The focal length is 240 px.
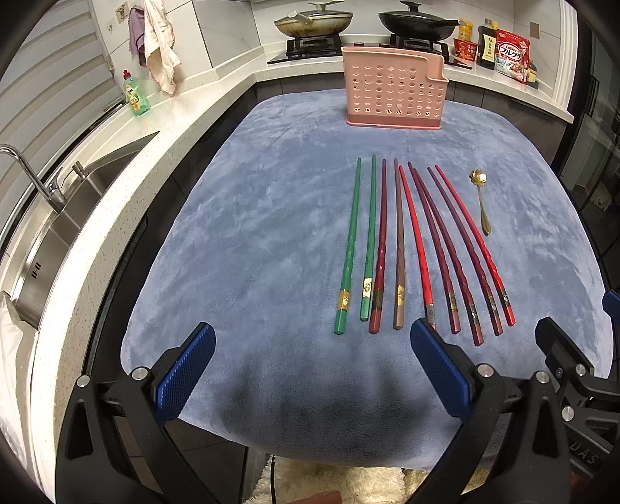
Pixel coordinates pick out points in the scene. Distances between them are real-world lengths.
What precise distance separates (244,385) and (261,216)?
186mm

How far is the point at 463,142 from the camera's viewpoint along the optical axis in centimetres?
33.3

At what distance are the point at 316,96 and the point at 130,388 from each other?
2.020 ft

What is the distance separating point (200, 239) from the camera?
0.272m

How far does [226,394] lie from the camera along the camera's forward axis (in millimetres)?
171

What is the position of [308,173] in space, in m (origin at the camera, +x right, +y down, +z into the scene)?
(-0.003, -0.105, 0.312)

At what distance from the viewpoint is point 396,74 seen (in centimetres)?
28.6

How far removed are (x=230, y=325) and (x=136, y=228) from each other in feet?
0.748

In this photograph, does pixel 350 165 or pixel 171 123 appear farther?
pixel 171 123

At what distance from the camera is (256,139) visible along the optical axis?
1.293ft

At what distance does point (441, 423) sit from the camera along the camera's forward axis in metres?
0.134

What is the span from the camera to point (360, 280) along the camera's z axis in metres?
0.218

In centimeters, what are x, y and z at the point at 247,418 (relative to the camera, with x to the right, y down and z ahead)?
(-5.3, 14.0, 15.8)

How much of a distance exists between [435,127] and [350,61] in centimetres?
20.0

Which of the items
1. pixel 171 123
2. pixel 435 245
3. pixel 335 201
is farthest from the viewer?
pixel 171 123

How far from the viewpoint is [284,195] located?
29.3 centimetres

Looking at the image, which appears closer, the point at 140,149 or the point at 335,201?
the point at 335,201

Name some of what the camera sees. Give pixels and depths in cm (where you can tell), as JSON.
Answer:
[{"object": "steel sink", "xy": [58, 233]}, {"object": "gold spoon", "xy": [481, 206], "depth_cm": 24.9}, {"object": "pink perforated utensil holder", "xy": [393, 93], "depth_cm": 31.7}, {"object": "green soap bottle", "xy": [135, 93], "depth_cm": 57.8}, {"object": "blue-grey cloth", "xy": [252, 233], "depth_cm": 26.5}]
